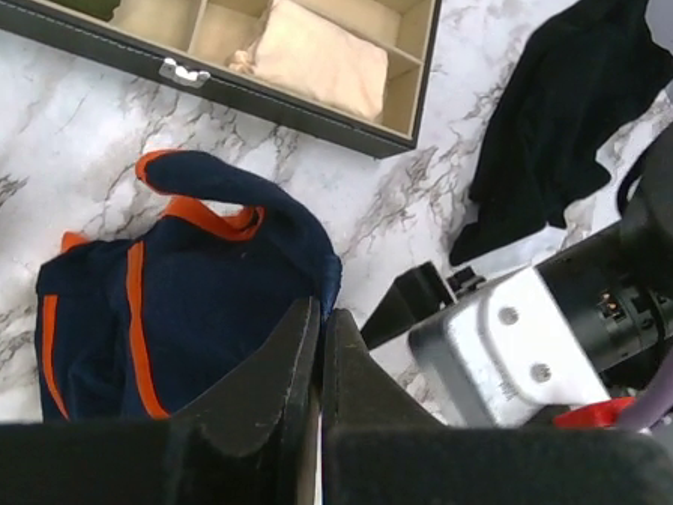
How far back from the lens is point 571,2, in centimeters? 57.2
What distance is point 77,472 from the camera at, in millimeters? 32
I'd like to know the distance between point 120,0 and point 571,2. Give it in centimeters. 42.9
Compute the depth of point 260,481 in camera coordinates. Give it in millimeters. 53
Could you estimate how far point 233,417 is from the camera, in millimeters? 75
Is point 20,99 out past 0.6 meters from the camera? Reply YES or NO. NO.
